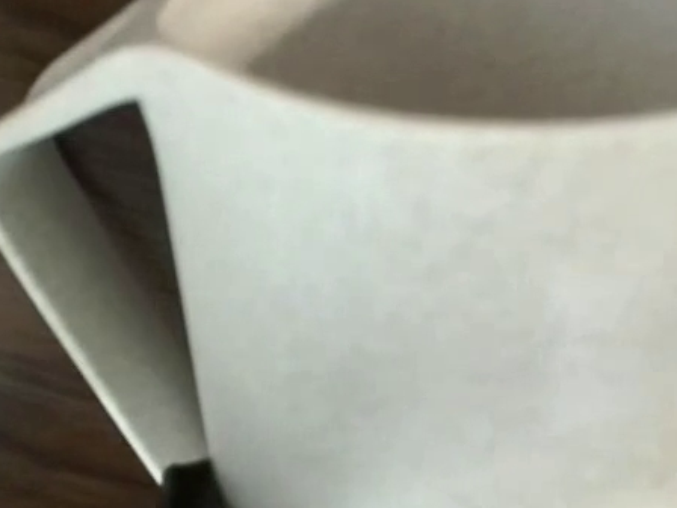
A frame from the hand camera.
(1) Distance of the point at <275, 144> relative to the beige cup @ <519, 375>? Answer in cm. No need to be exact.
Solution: 3 centimeters
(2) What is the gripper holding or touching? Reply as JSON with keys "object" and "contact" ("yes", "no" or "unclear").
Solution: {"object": "cup", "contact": "unclear"}
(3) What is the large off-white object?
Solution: A cup with an angular handle
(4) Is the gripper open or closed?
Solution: Can't tell from this view
